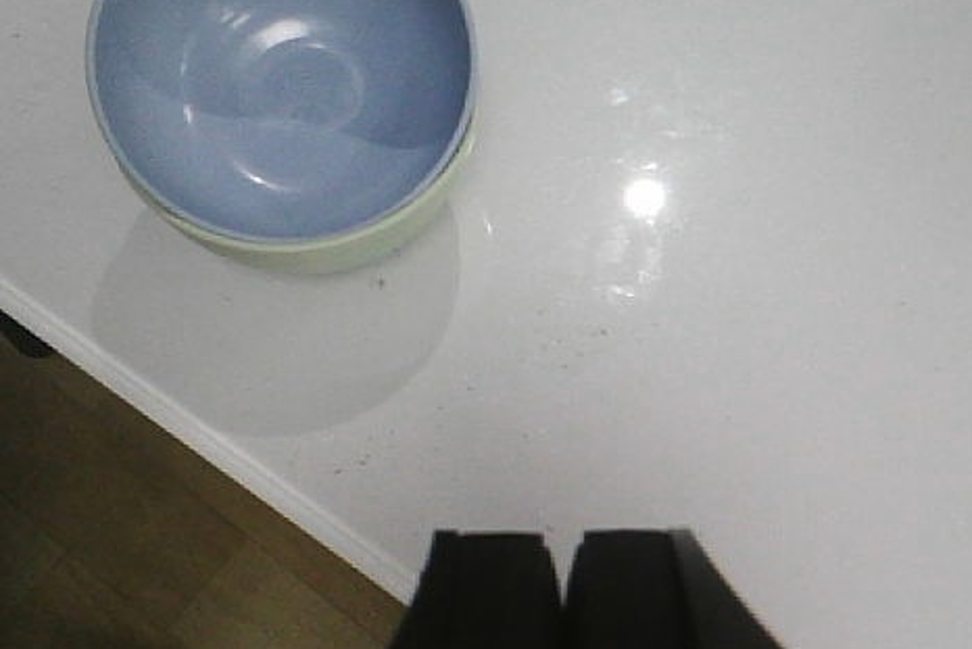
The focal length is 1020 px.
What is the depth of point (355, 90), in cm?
43.8
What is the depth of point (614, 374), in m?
0.397
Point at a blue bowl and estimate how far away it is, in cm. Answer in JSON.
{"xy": [280, 34], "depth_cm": 41.9}
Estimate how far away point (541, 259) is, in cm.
41.7
